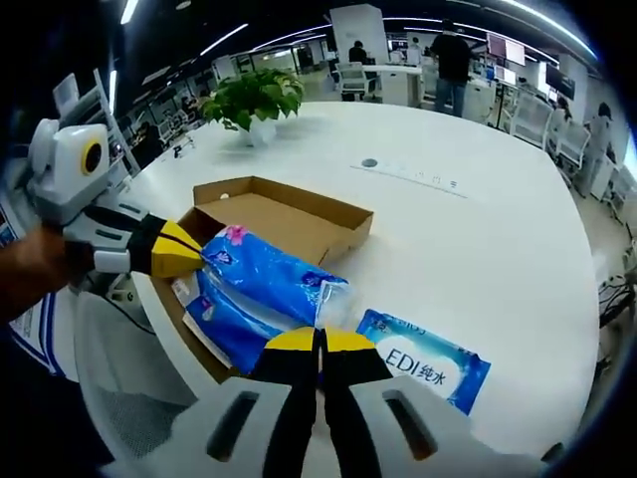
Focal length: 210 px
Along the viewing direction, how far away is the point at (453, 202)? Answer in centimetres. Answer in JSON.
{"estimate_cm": 36}
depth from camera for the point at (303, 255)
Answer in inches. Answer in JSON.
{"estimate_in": 10}
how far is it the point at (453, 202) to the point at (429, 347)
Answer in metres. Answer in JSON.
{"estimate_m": 0.30}
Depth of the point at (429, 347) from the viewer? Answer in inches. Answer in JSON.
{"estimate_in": 7}
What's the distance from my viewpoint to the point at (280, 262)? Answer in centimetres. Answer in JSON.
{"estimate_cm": 15}
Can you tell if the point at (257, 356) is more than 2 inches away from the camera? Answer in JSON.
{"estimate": true}
